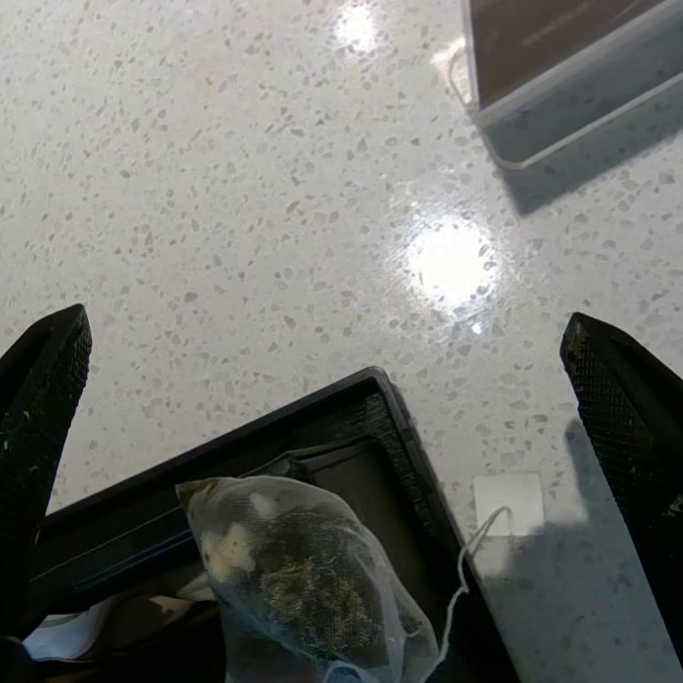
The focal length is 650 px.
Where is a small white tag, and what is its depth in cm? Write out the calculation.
Pixel: (504, 490)
Edge pixels: (476, 508), (542, 503)
Apparent size = √((542 − 476)² + (508 − 503)²) = 66 px
True size ≈ 2.0 cm
Distance from the camera = focal length × true size ÷ apparent size = 650 × 2.0 ÷ 66 = 19.7 cm
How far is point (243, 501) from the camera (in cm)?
12.0
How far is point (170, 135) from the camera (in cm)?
24.4
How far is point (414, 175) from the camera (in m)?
0.214
